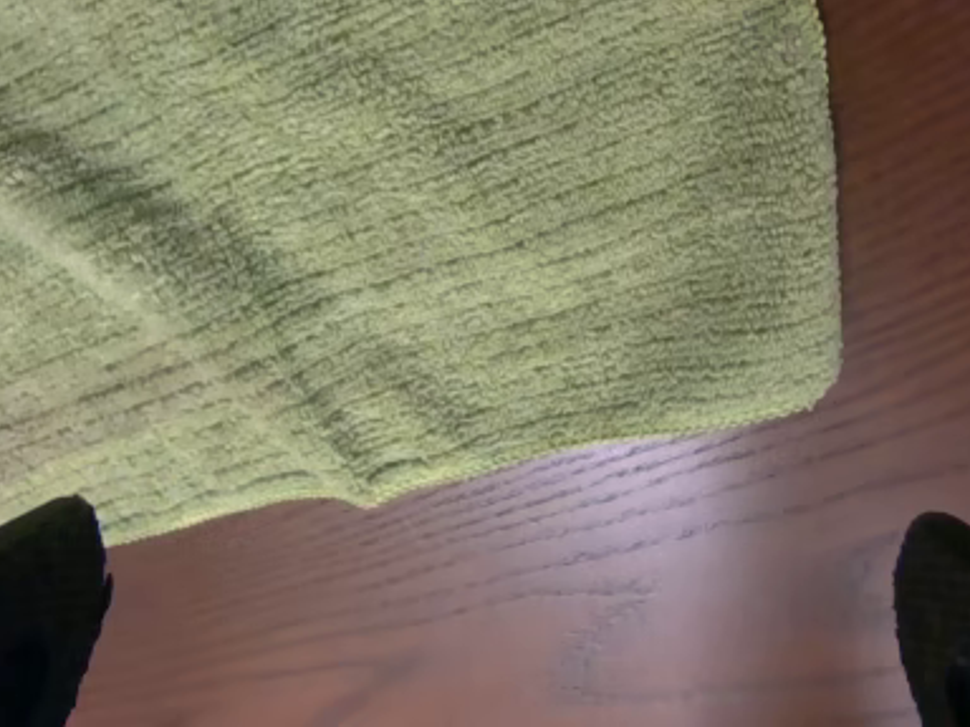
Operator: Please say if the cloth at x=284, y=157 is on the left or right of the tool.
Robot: left
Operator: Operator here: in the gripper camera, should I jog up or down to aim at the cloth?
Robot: up
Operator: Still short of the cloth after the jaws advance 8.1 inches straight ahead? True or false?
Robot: false
